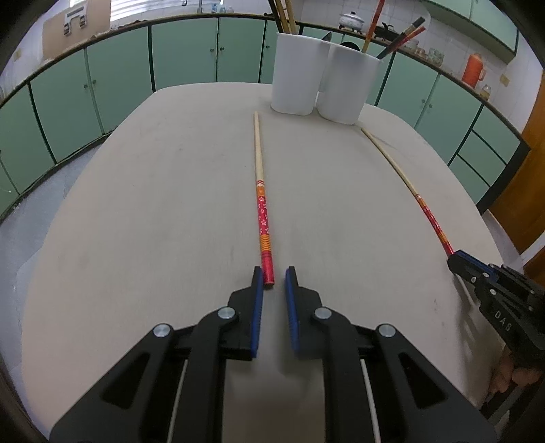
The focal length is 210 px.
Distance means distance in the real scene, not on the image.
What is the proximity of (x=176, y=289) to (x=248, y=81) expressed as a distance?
74.67 inches

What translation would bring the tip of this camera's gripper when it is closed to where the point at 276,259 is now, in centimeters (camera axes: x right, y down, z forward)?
(0.2, -1.1, 0.5)

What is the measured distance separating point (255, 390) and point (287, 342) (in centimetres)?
3.3

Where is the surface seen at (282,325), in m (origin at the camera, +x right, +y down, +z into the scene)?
(0.005, 0.058, 0.110)

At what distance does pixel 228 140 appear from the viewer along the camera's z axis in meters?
0.22

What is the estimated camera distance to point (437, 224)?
178 mm

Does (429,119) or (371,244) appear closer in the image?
(371,244)

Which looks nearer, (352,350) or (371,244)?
(352,350)

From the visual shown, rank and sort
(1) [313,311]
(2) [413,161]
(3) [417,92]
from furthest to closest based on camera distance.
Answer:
(3) [417,92] → (2) [413,161] → (1) [313,311]

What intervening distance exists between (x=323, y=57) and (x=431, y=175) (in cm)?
22.9

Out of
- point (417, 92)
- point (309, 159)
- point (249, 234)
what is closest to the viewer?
point (249, 234)

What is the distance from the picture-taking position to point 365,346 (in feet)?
0.20

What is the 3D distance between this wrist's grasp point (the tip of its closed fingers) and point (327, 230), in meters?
0.06

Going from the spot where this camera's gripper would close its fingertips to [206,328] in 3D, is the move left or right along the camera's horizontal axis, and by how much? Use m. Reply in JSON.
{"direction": "left", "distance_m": 0.024}

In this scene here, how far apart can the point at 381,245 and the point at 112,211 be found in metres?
0.23

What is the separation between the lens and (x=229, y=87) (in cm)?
33.6

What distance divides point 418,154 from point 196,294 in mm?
370

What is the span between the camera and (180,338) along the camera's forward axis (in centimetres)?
6.7

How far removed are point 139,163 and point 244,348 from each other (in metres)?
0.20

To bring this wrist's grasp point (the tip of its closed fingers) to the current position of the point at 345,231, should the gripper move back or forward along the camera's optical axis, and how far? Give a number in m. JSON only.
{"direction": "forward", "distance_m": 0.027}

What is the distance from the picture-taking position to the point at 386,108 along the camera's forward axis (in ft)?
4.21

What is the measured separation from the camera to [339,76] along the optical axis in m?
0.23

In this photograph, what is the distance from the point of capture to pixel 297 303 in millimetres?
86

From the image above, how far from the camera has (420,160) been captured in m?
0.27

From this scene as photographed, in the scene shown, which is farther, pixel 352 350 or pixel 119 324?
pixel 119 324

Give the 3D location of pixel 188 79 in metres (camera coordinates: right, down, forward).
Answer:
(-0.616, -1.041, 1.160)

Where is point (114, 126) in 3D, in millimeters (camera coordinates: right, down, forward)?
(-1105, -674, 1026)
